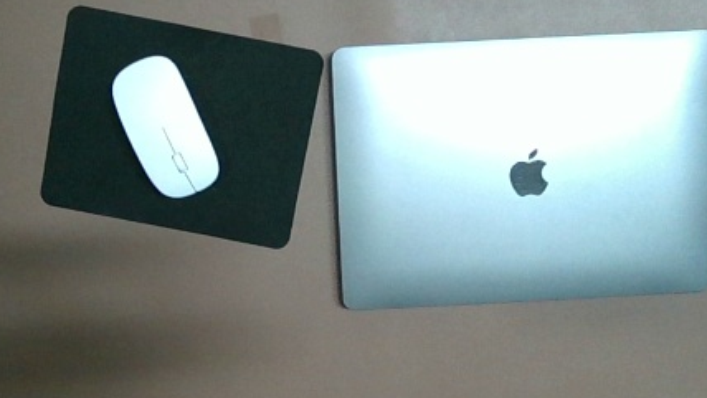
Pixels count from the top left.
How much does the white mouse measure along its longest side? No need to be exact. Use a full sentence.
The estimated length of the white mouse is 11cm.

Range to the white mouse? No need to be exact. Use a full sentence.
In camera coordinates, the white mouse has a depth of 49cm.

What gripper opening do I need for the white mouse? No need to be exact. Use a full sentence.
The true width of the white mouse is 6cm.

